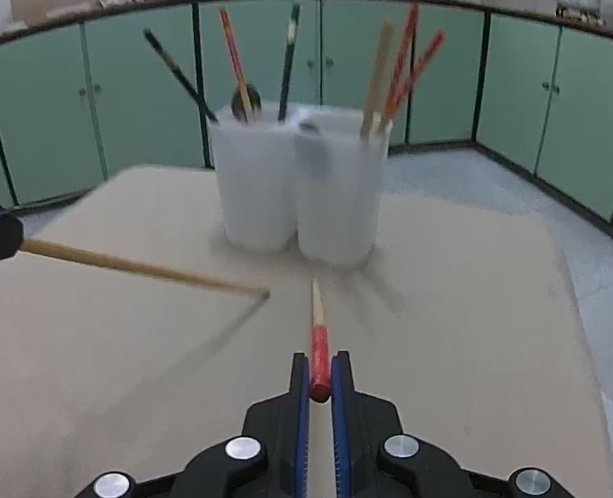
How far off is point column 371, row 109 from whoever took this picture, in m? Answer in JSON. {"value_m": 0.28}
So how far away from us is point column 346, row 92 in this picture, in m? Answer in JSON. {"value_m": 1.69}
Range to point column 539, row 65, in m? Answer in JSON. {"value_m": 1.50}
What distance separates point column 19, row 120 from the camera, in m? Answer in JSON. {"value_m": 1.32}
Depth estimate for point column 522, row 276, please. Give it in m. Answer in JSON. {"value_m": 0.35}
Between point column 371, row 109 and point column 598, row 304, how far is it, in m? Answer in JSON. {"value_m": 1.15}
